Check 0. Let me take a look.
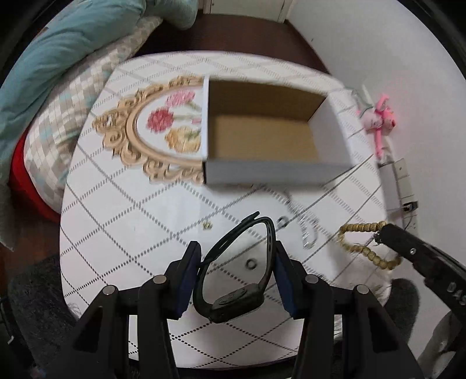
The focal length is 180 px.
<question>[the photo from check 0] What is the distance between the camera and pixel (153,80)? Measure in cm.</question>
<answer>Maybe 25.4 cm.</answer>
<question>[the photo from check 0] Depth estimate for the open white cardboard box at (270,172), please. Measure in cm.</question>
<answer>The open white cardboard box at (270,172) sits about 19.4 cm away.</answer>
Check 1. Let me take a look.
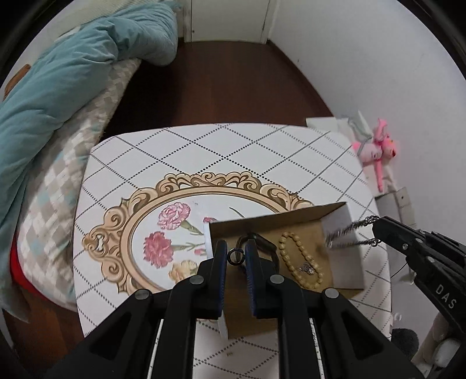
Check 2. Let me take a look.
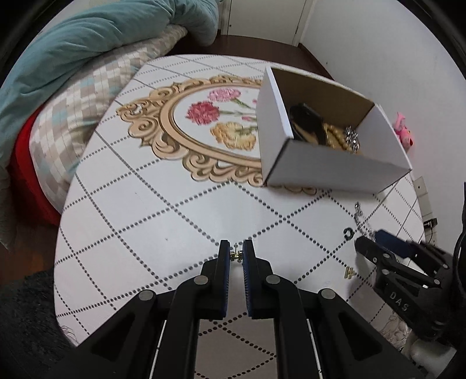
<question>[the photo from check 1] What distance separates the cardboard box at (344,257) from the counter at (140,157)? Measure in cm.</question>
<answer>Roughly 34.6 cm in a straight line.</answer>
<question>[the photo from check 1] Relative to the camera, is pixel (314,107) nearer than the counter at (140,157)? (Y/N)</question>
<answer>N</answer>
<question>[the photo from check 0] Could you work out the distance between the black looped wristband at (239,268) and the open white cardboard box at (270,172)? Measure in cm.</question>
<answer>Close to 11.7 cm.</answer>
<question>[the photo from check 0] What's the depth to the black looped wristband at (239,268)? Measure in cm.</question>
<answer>Maybe 20.1 cm.</answer>
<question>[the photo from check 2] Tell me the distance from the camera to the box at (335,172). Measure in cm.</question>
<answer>Its depth is about 14.8 cm.</answer>
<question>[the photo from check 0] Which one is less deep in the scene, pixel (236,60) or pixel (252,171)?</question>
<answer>Going with pixel (252,171).</answer>
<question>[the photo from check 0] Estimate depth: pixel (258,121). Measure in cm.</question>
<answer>Roughly 25.3 cm from the viewpoint.</answer>
